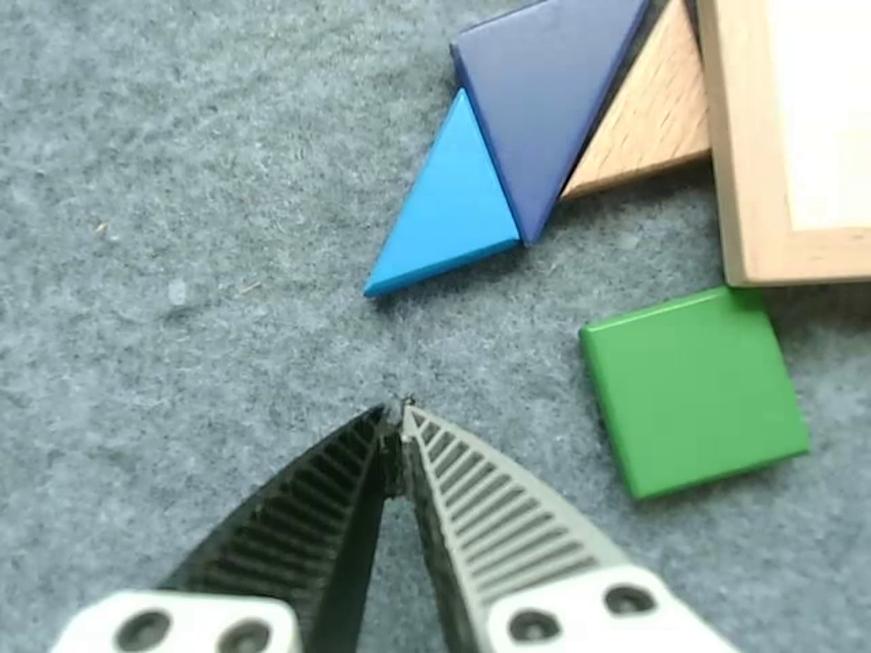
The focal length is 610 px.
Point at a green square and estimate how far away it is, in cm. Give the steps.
Location: (690, 387)
Opposite edges: (604, 416), (784, 364)
Apparent size = sqrt((784 - 604)**2 + (416 - 364)**2) = 187 px
True size ~ 3.5 cm
Depth = focal length * true size / apparent size = 610 * 3.5 / 187 = 11.4 cm
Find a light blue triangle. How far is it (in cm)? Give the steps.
Location: (442, 204)
Opposite edges: (411, 190), (516, 242)
Apparent size = sqrt((516 - 411)**2 + (242 - 190)**2) = 117 px
True size ~ 2.4 cm
Depth = focal length * true size / apparent size = 610 * 2.4 / 117 = 12.5 cm
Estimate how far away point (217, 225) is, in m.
0.14
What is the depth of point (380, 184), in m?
0.14
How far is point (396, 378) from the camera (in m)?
0.13
